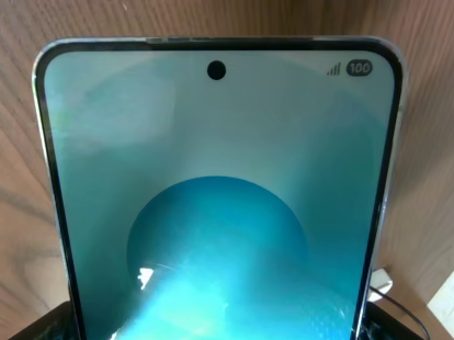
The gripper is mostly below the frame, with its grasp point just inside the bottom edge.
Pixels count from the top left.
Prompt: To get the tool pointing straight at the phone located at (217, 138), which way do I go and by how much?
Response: Right: 0.2 centimetres, then up: 5.1 centimetres

